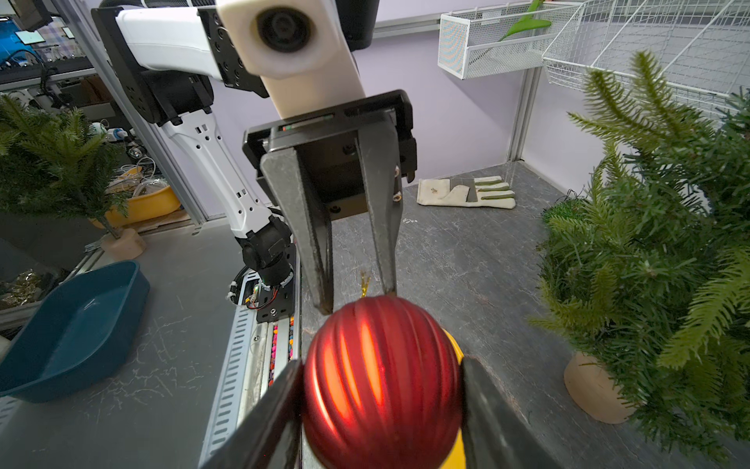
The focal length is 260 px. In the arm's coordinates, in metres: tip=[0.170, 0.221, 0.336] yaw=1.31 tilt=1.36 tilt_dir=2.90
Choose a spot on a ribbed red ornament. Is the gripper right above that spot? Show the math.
Ribbed red ornament: pixel (381, 382)
Going straight down, the gripper lands at: (378, 378)
Offset right in the picture ~ 0.003 m
Offset up in the picture ~ -0.012 m
Picture right, in the arm's axes = (cos(yaw), sin(yaw)) = (cos(1.31), sin(1.31)) = (0.258, 0.966)
Picture up, in the arm's axes = (-sin(yaw), cos(yaw)) = (-0.966, 0.258)
Move = offset right * picture right + offset up * picture up = 0.003 * (0.258, 0.966) + (-0.012) * (-0.966, 0.258) = (0.012, 0.000) m
Target = tip + move = (0.170, 0.221) + (0.012, 0.000) = (0.182, 0.221) m
Length of the move = sqrt(0.012**2 + 0.000**2) = 0.012 m
Lined up (within 0.02 m)? 0.012 < 0.02, so yes
